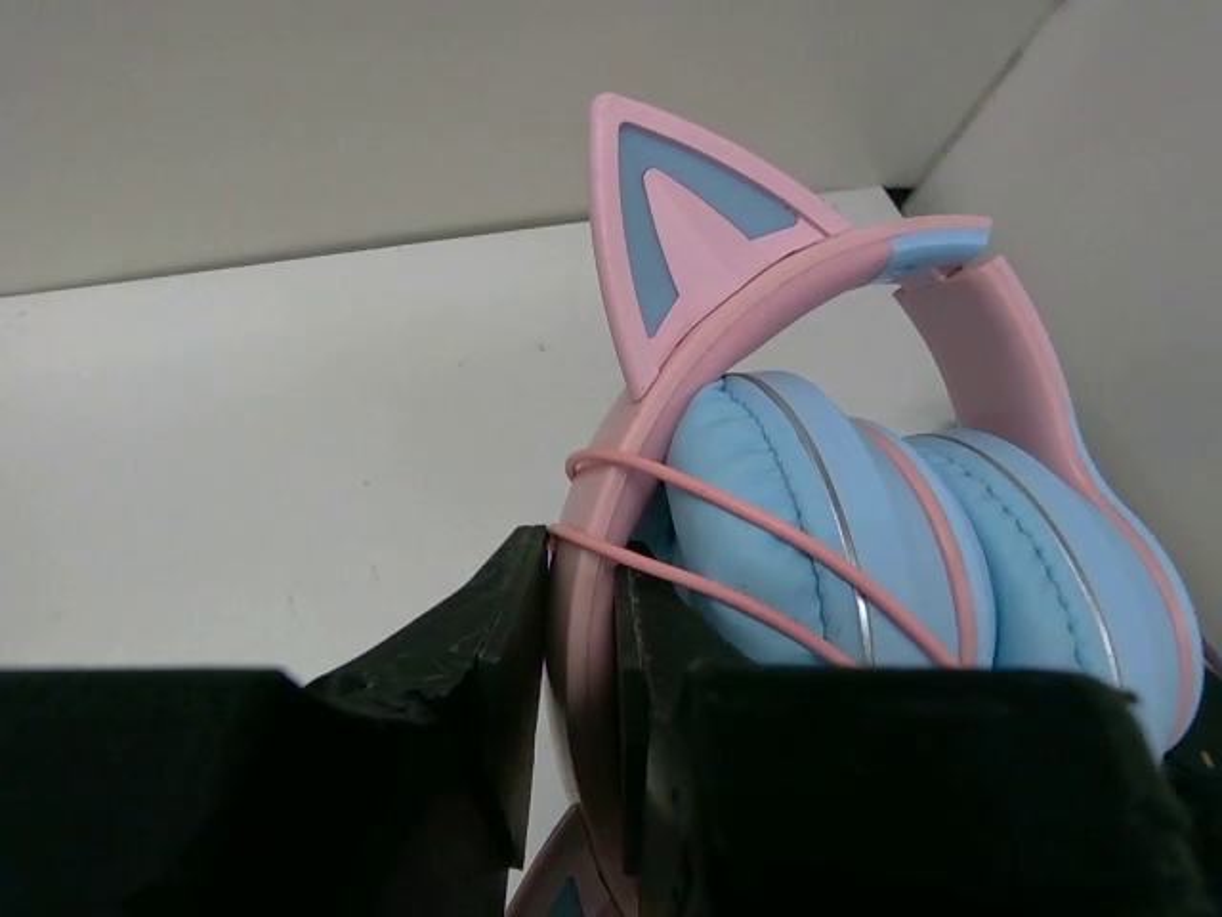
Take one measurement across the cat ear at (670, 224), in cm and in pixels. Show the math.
Actual size: about 3.6 cm
Edge pixels: (591, 128), (728, 295)
Size in the image = sqrt((728 - 591)^2 + (295 - 128)^2) = 216 px
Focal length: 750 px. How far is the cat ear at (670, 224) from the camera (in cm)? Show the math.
Depth = focal length * actual size / size in the image = 750 * 3.6 / 216 = 12.5 cm
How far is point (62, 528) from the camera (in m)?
0.547
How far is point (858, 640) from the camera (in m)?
0.106
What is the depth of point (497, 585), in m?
0.110
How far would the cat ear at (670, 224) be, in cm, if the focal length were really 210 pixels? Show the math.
Depth = focal length * actual size / size in the image = 210 * 3.6 / 216 = 3.5 cm
